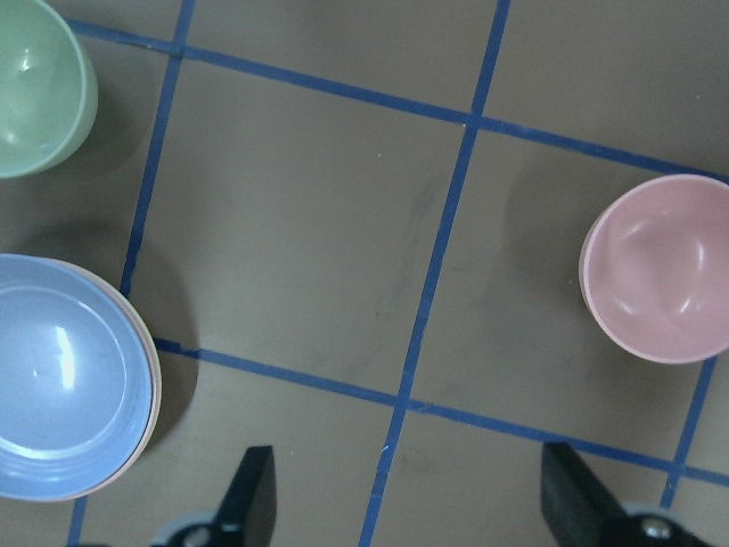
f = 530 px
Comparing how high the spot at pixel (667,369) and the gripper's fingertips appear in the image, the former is higher.
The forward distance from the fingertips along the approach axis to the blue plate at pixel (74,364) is 27.8 centimetres.
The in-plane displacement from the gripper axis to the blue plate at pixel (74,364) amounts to 25.8 centimetres left and 4.9 centimetres down.
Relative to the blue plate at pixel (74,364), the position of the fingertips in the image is lower.
